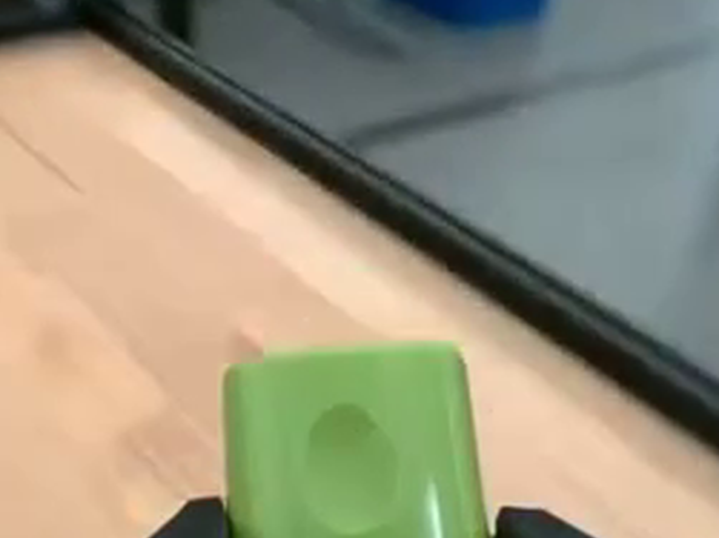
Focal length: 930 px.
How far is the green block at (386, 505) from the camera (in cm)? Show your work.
Actual span: about 2.8 cm
Opposite edges: (229, 518), (483, 498)
Span in pixels = sqrt((483 - 229)^2 + (518 - 498)^2) = 255 px
Depth = focal length * actual span / span in pixels = 930 * 2.8 / 255 = 10.2 cm
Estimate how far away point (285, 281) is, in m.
0.44
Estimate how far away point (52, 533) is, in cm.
31.2
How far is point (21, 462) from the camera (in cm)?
33.6
